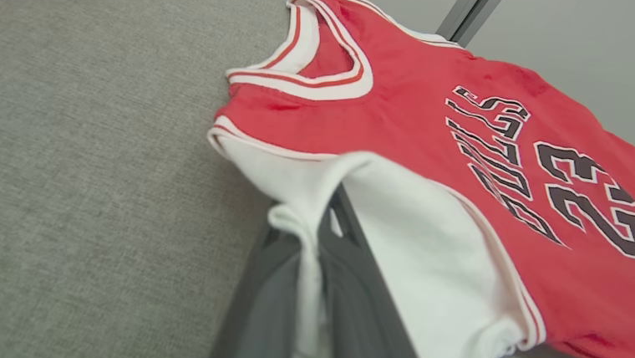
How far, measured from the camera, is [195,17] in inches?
10.44

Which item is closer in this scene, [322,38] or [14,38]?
[14,38]

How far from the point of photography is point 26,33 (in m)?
0.200

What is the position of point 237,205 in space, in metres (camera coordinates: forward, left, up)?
(0.184, 0.035, -0.012)

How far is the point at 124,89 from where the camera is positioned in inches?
7.88

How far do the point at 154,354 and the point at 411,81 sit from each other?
251mm

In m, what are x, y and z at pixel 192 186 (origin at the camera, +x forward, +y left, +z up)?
(0.181, 0.055, -0.004)

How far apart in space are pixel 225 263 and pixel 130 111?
0.088 m

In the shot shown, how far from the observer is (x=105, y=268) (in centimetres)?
15.0

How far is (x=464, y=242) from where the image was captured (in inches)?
5.99

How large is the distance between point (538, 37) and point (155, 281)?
754mm

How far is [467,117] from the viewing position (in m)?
0.306

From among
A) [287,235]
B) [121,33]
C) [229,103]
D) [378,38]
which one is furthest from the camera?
[378,38]

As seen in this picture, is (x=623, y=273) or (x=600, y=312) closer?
(x=600, y=312)

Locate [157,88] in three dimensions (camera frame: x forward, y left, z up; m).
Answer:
(0.208, 0.082, 0.047)

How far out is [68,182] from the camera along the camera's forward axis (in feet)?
0.534

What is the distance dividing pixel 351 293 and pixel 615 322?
0.202 metres

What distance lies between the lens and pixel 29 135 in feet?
0.551

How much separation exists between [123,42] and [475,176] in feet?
0.719

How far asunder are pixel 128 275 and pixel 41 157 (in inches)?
2.47

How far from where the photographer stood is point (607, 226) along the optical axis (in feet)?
0.897

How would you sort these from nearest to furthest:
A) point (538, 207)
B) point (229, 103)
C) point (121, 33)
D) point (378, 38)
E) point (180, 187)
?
point (180, 187), point (229, 103), point (121, 33), point (538, 207), point (378, 38)

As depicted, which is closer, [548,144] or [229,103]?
[229,103]
